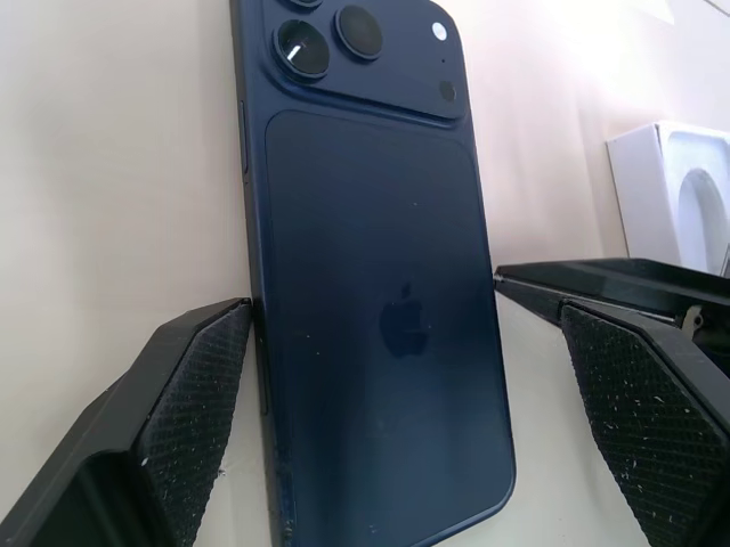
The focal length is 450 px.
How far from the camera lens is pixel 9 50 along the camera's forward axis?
8.5 centimetres

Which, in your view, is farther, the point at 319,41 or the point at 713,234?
the point at 713,234

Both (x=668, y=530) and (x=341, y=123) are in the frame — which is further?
(x=341, y=123)

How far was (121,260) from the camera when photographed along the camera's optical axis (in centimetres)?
9.0

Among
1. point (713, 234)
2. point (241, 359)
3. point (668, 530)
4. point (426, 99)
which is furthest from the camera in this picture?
point (713, 234)

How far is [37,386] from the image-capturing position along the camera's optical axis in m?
0.080

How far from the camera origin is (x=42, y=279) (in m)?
0.082

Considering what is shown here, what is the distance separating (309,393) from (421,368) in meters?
0.032

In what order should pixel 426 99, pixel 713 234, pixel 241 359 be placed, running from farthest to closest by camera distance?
1. pixel 713 234
2. pixel 426 99
3. pixel 241 359

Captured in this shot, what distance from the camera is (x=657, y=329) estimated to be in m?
0.075

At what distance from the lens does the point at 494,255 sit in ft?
0.497

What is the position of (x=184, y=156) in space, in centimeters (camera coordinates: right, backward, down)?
(-4.0, -9.9, -2.6)

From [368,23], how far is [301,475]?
11.0 centimetres

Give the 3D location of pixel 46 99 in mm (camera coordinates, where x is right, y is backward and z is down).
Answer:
(-63, -87, -35)

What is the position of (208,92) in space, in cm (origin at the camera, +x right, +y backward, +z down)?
(-3.7, -10.3, -4.2)

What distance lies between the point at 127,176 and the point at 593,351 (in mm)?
101

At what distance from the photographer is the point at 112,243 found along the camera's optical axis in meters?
0.089

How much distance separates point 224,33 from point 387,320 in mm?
80

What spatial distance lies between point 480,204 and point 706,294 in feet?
0.213

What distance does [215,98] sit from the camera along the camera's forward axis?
104 mm

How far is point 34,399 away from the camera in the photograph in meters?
0.080

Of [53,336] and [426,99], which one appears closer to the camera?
[53,336]

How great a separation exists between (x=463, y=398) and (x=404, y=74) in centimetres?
8.9
